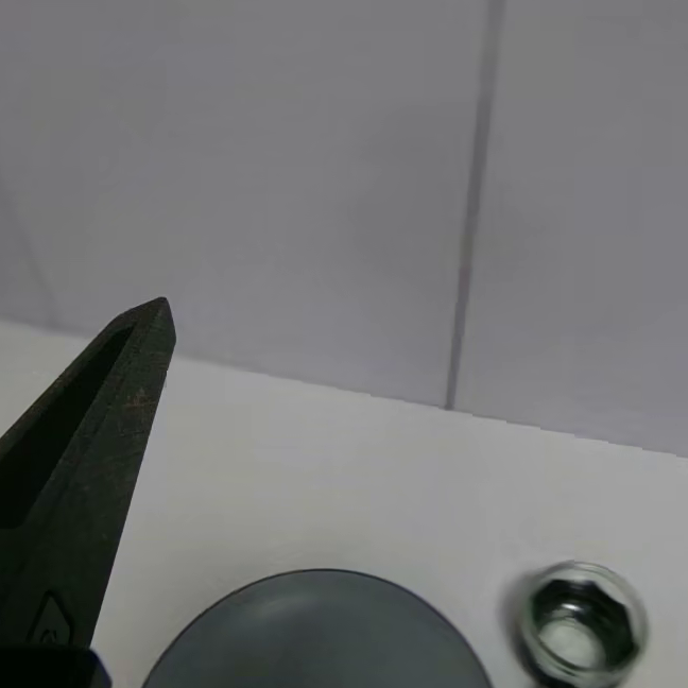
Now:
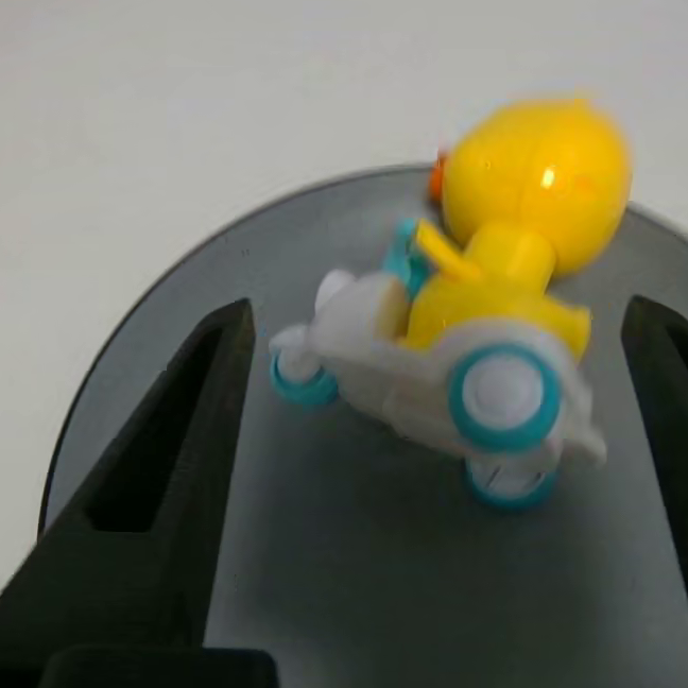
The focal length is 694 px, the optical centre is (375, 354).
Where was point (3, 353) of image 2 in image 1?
out of view
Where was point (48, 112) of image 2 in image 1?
hidden
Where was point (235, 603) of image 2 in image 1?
out of view
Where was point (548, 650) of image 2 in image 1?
out of view
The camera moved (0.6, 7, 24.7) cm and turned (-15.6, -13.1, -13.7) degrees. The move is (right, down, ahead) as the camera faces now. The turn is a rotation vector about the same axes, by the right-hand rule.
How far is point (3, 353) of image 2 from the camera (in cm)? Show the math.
Match in image 1: out of view, so can't triangulate
Estimated depth ≈ 25.4 cm
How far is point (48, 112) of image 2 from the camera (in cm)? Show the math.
Match in image 1: hidden, so can't triangulate
Estimated depth ≈ 33.1 cm
